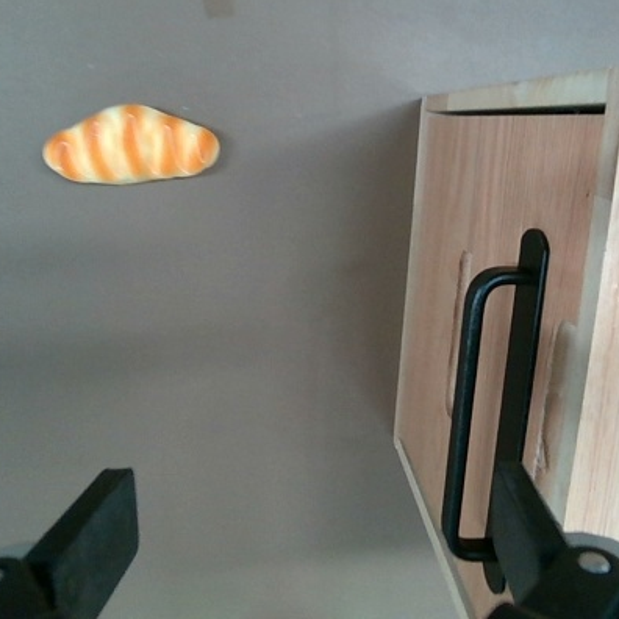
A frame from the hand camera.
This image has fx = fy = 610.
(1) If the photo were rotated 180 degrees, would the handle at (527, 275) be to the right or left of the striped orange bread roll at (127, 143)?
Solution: left
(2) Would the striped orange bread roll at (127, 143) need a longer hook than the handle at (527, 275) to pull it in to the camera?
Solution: yes
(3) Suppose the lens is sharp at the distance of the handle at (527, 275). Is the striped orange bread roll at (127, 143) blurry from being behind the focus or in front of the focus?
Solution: behind the focus
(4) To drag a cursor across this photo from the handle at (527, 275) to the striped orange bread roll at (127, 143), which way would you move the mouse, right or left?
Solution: left
